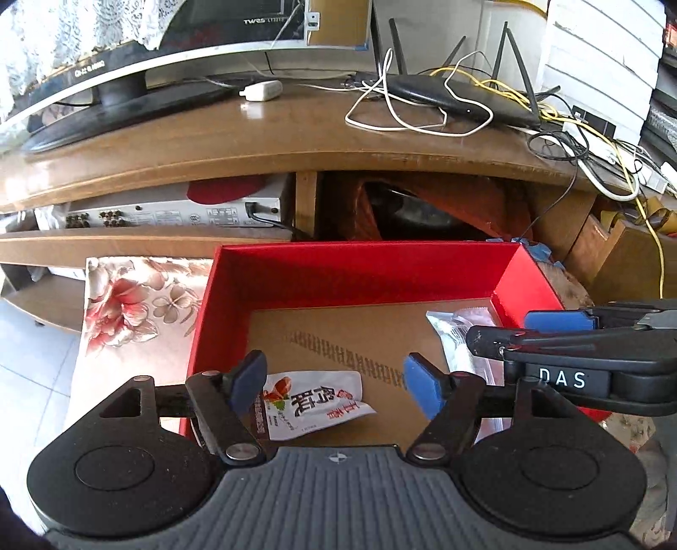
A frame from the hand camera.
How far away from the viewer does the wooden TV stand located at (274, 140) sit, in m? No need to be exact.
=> 0.26m.
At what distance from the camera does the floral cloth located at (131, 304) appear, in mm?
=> Around 279mm.
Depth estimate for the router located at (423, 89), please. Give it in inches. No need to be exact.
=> About 15in.
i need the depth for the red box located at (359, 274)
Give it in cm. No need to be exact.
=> 28cm, roughly.
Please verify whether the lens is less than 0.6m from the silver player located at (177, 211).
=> yes
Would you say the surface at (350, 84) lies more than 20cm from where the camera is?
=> yes
